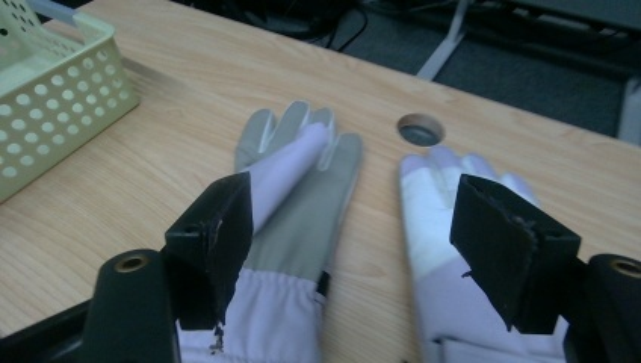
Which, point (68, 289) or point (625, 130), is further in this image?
point (625, 130)

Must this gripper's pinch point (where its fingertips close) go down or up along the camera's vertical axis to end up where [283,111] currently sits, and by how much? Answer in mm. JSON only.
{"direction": "up", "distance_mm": 84}

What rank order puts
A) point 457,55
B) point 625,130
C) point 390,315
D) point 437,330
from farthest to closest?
1. point 457,55
2. point 625,130
3. point 390,315
4. point 437,330

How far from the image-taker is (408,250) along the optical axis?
0.240 meters

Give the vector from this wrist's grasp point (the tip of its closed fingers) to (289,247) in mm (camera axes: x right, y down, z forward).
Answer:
(-30, 40, 119)

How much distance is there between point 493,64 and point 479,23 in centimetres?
34.4

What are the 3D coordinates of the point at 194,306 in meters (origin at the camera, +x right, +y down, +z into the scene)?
(-0.026, 0.025, 0.066)

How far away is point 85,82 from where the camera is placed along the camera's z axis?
302 millimetres

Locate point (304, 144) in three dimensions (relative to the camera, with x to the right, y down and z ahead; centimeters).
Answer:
(-1.2, -2.8, 25.2)

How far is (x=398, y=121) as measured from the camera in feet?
1.163

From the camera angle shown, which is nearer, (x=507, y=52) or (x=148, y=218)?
(x=148, y=218)

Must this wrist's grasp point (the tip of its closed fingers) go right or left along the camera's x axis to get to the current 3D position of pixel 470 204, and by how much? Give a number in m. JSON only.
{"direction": "right", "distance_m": 0.032}

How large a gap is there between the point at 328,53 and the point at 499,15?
169.5cm

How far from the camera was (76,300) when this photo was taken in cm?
23.6

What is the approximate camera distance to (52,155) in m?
0.304

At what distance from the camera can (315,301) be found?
0.211 meters

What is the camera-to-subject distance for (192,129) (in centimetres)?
34.4

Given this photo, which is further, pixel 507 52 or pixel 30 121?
pixel 507 52

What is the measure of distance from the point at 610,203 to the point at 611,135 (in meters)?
1.229

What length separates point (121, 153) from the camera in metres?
0.323

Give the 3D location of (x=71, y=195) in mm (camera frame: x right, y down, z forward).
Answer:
(-222, 13, 291)

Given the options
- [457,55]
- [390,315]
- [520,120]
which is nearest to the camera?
[390,315]

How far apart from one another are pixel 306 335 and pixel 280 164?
0.389ft

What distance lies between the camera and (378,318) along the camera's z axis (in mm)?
230

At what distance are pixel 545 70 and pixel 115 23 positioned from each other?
5.316 feet

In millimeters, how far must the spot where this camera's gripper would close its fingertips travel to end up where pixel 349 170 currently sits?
175

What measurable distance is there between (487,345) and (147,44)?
50.0 centimetres
